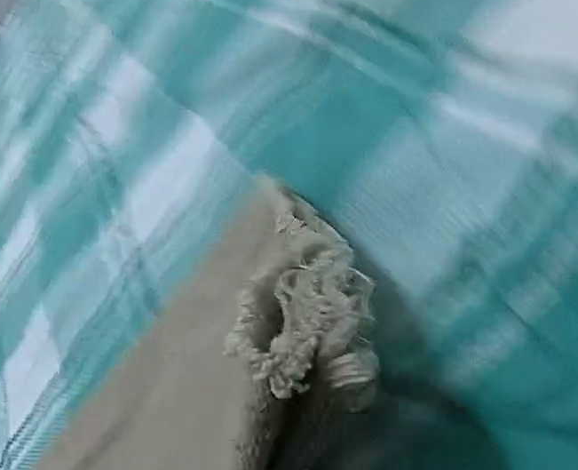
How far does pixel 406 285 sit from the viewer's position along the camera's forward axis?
0.142 metres

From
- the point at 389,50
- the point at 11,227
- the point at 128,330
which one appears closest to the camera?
the point at 389,50

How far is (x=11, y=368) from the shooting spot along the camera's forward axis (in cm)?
35.8

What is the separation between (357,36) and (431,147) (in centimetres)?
8.8

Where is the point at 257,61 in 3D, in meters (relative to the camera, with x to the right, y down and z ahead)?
(-0.015, -0.093, 0.280)

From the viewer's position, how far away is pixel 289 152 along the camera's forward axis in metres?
0.228

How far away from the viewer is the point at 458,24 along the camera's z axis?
186 millimetres

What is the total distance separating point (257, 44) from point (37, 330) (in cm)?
23.8

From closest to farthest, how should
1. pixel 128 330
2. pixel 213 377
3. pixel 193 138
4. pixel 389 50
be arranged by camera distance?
pixel 213 377, pixel 389 50, pixel 128 330, pixel 193 138

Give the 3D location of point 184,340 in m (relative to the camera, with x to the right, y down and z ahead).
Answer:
(-0.042, 0.042, 0.211)

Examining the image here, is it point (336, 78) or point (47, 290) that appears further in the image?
point (47, 290)

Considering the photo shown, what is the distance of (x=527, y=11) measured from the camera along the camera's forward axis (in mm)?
160

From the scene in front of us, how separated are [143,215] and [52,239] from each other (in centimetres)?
13.5

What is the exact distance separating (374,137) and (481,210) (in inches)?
2.59

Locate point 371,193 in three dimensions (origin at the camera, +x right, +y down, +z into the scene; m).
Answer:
(0.027, -0.014, 0.178)

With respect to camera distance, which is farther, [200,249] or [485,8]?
[200,249]

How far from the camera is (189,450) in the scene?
18.0 cm

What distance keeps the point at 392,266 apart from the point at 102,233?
23.5 centimetres

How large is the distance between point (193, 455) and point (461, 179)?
0.127 m

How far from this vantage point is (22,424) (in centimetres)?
31.0

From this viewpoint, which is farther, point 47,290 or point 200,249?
point 47,290

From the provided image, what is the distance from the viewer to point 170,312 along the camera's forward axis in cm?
22.8

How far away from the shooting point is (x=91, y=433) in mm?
224
